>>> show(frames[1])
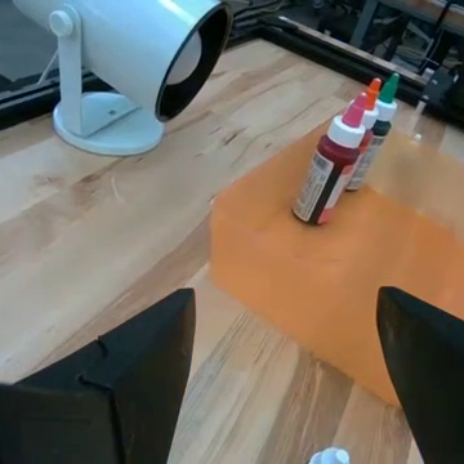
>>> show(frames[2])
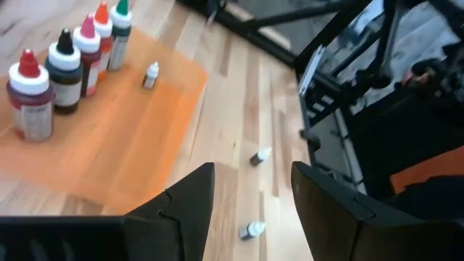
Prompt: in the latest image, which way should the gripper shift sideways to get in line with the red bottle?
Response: Left.

